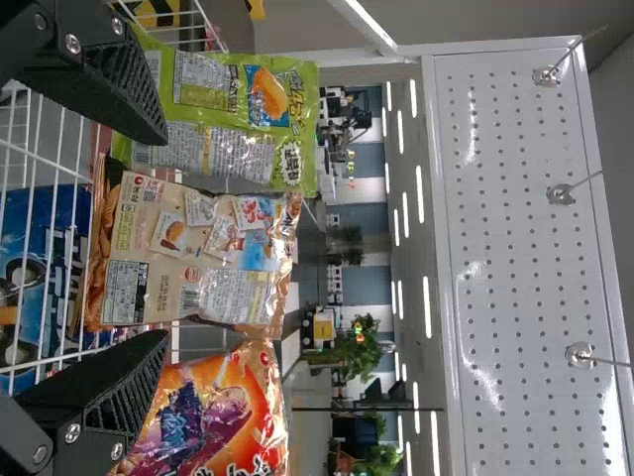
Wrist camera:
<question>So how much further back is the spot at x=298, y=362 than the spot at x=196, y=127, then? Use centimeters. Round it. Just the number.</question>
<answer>626</answer>
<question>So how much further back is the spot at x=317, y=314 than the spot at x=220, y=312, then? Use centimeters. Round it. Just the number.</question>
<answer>669</answer>
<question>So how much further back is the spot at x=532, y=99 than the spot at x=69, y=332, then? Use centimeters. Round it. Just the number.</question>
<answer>6</answer>
